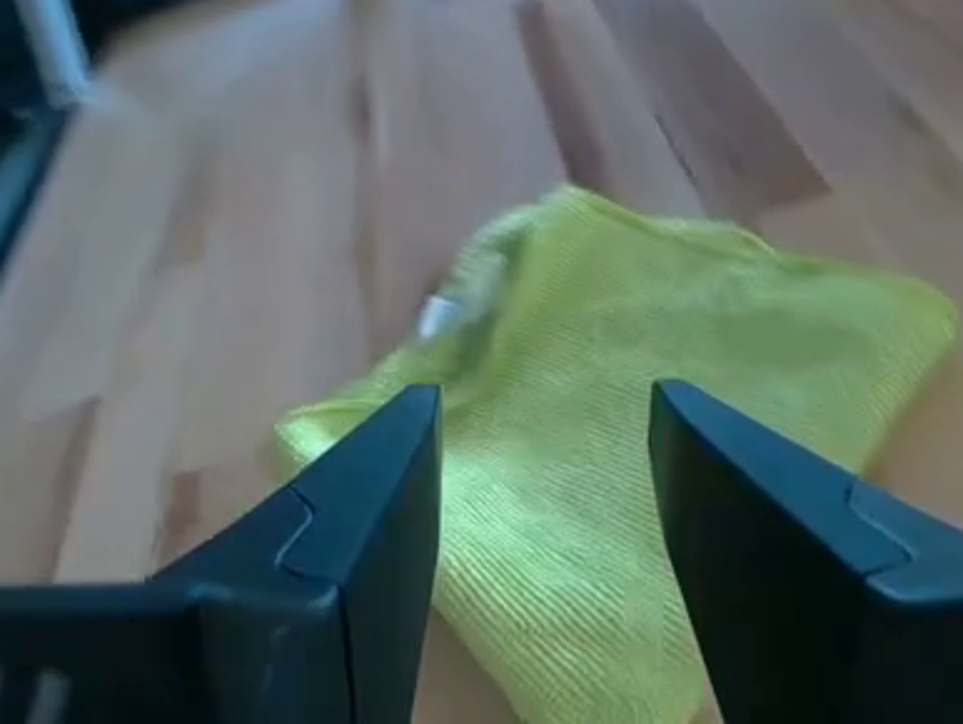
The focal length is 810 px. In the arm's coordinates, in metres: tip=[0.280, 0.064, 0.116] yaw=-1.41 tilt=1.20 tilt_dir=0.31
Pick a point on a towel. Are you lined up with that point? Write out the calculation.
Towel: at (604, 298)
Where the gripper would land, going straight down: (709, 723)
Error right in the image ≈ -0.007 m
Error up in the image ≈ 0.128 m
Image right, in the arm's axes = (cos(yaw), sin(yaw)) = (cos(-1.41), sin(-1.41)) = (0.160, -0.987)
Image up, in the arm's axes = (-sin(yaw), cos(yaw)) = (0.987, 0.160)
Move = error right × image right + error up × image up = -0.007 × (0.160, -0.987) + 0.128 × (0.987, 0.160) = (0.125, 0.027) m
Target = tip + move = (0.280, 0.064) + (0.125, 0.027) = (0.405, 0.091) m
Length of the move = √(0.125² + 0.027²) = 0.128 m
Lined up (within 0.02 m)? 0.128 ≥ 0.02, so no
